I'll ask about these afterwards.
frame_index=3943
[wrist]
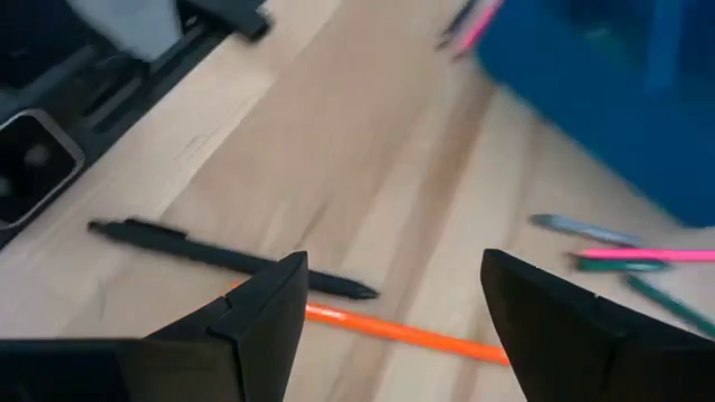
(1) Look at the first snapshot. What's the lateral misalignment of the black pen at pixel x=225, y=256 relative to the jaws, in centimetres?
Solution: That's 7.8 cm left.
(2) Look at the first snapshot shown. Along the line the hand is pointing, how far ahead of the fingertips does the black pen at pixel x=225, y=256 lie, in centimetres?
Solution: The black pen at pixel x=225, y=256: 6.4 cm.
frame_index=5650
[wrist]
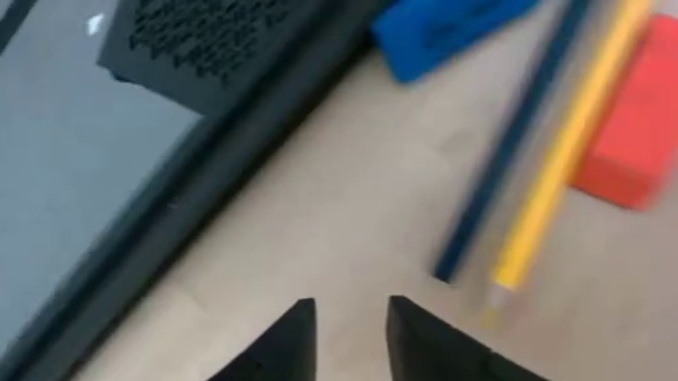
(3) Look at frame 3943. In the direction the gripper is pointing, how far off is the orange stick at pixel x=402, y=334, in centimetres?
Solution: 5.9 cm along the approach axis.
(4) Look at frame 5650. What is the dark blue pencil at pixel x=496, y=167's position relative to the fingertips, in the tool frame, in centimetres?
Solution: To get to the dark blue pencil at pixel x=496, y=167: 4.7 cm right, 3.0 cm up and 3.5 cm forward.
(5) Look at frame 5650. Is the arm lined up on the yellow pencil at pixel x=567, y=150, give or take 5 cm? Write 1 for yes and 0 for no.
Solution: 0
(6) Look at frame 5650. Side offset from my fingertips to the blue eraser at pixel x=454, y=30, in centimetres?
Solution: 3.1 cm right to line up with the blue eraser at pixel x=454, y=30.
